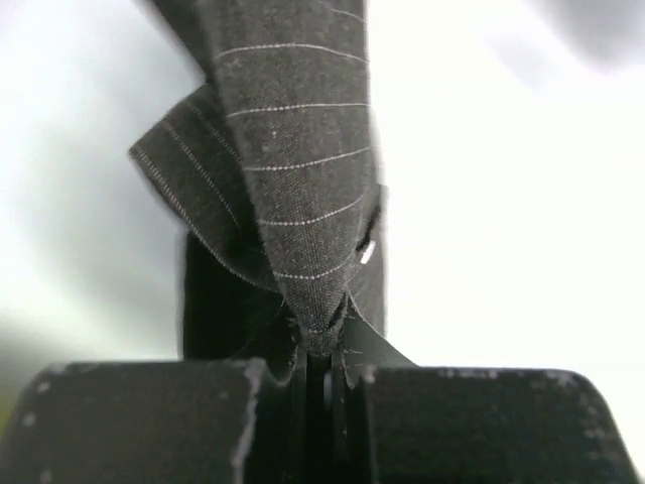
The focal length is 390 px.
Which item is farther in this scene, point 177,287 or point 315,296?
point 177,287

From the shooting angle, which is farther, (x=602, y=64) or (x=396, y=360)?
(x=602, y=64)

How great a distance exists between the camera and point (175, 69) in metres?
0.296

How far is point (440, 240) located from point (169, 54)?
0.863 ft

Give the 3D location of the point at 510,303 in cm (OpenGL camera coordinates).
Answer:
(15.9, -5.3, -33.8)

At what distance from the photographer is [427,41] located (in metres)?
0.295

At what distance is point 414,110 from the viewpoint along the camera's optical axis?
0.305 metres

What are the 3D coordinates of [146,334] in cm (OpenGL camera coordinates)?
(-16.4, -8.2, -33.9)

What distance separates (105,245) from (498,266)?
1.106 feet

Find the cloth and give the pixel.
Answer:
(302, 182)

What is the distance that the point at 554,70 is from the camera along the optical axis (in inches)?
11.79

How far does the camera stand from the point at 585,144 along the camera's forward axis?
31.1 centimetres

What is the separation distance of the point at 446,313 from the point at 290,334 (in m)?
0.276

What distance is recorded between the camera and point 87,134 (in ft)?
1.001

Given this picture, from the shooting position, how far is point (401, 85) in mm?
301

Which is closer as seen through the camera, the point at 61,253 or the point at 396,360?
the point at 396,360

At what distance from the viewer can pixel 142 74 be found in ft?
0.974

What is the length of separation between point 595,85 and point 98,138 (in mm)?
399
